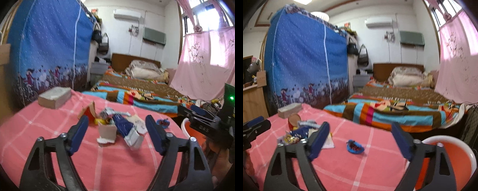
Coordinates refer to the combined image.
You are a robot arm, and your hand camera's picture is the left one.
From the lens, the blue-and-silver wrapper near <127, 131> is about 0.156 m away.
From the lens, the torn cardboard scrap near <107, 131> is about 0.175 m away.
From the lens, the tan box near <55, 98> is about 0.251 m away.
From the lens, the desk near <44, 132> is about 0.148 m away.
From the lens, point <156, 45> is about 2.239 m away.
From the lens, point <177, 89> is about 1.436 m away.
